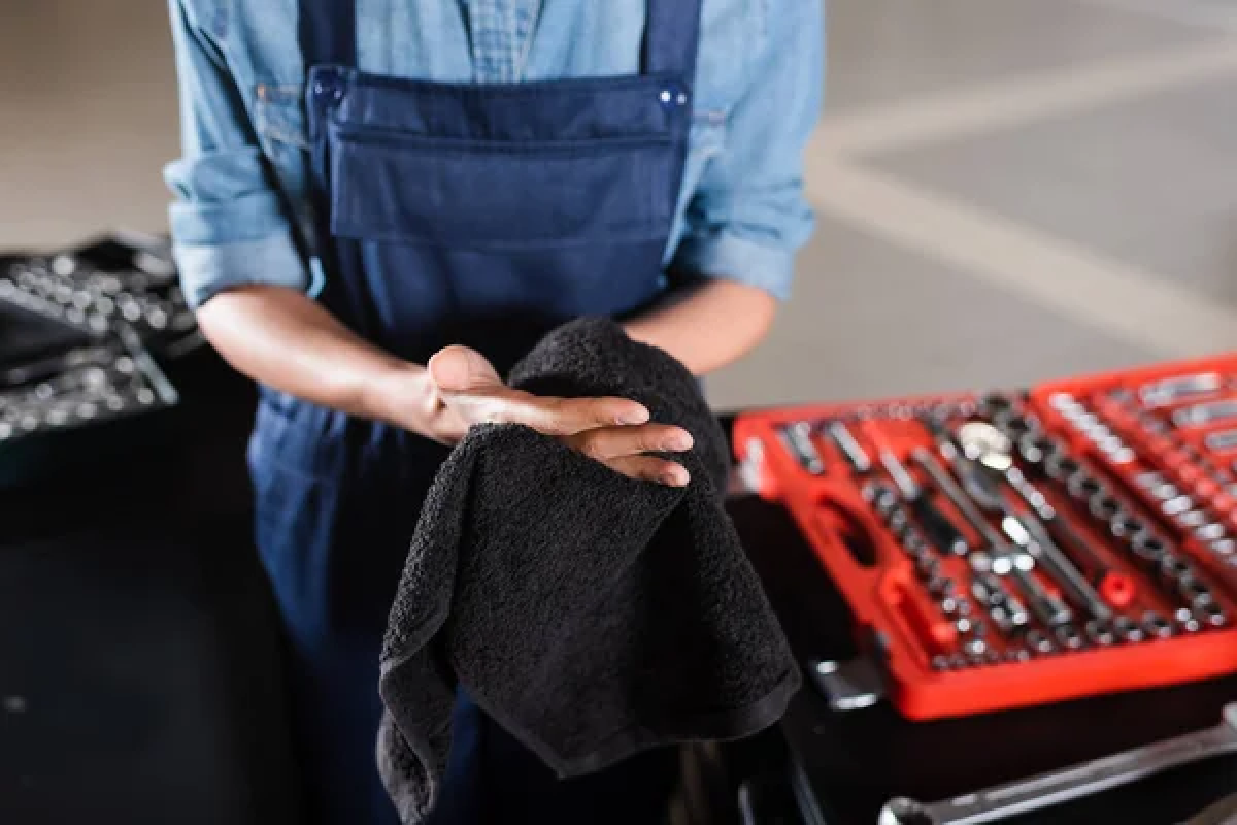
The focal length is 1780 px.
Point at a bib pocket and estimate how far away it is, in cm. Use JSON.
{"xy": [499, 190], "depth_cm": 114.8}
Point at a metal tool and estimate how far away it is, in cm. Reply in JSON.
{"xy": [1031, 522], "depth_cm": 125.4}
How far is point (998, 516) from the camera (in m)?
1.268
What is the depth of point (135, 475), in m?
1.435
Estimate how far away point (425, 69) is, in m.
1.139
